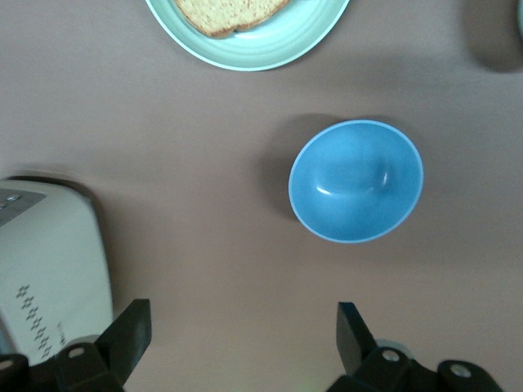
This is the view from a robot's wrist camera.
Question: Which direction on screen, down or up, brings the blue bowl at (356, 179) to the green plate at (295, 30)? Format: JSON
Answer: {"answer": "up"}

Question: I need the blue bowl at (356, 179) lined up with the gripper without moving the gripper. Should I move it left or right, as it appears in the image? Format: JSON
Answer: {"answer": "left"}

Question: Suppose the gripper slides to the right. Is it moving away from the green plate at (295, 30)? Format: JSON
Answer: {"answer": false}

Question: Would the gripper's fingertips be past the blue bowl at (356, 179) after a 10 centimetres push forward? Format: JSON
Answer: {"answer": false}

